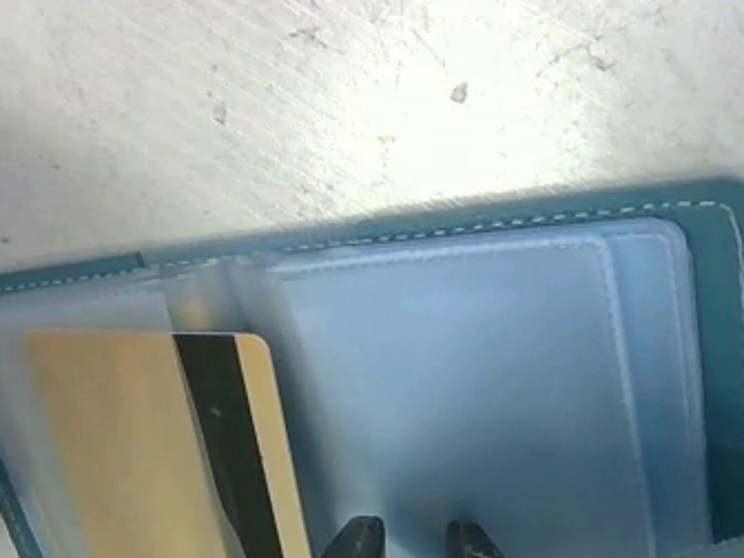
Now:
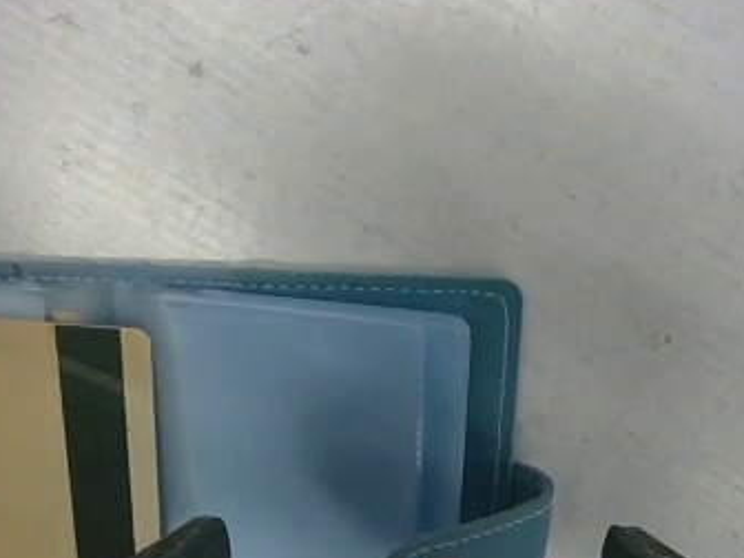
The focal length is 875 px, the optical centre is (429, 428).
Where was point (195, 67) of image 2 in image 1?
[459, 90]
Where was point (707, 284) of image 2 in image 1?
out of view
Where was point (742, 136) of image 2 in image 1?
out of view
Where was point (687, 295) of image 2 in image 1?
out of view
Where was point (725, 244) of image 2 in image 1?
out of view
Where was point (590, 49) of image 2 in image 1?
out of view
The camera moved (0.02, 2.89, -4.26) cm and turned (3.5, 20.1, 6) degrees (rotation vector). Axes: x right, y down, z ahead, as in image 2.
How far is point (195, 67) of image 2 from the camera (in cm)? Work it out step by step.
In image 1: (459, 90)
Lens distortion: small
Corrected for the turn = (459, 90) rotated by (-3.5, -20.1, -6) degrees = (111, 148)
Parallax in x = 111 - 195 = -84 px
Pixels from centre = 111 - 429 = -318 px
Depth = (focal length × move right - pixels from centre × move ahead) / parallax = (875 × 0.02 - (-318) × (-4.26)) / (-84) = (17.5 - 1354.68) / (-84) = -1337.18 / (-84) = 15.9 cm
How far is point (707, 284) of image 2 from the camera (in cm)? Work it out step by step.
In image 1: out of view, so can't triangulate
Depth ≈ 17.8 cm
